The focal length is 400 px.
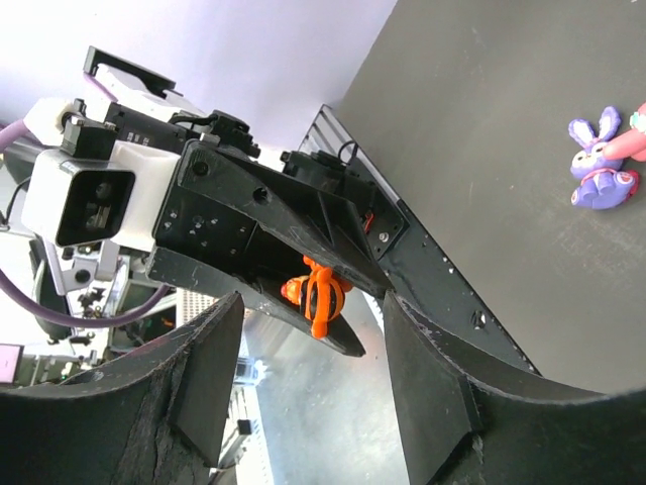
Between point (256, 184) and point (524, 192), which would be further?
point (524, 192)

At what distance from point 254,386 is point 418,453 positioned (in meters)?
0.72

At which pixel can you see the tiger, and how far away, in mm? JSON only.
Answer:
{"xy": [319, 294], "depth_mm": 183}

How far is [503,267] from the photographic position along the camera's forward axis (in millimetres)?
393

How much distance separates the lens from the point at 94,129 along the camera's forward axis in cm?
18.3

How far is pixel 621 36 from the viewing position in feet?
1.14

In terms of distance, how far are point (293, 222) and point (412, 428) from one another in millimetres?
114

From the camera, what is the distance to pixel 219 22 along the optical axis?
660mm

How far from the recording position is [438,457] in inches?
3.21

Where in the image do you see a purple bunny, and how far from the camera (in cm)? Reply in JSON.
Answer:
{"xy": [598, 162], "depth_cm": 31.1}

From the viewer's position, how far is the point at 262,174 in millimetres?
212

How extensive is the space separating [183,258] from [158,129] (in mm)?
109

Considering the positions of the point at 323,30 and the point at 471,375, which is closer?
the point at 471,375

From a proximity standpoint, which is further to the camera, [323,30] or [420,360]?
[323,30]

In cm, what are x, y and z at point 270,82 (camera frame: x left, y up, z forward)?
(10.1, 31.0, 74.9)

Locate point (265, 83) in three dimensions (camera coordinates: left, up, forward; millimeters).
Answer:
(108, 308, 749)

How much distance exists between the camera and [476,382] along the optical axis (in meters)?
0.07

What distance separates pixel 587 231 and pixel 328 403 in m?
0.40

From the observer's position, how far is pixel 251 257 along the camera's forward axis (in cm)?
22.3
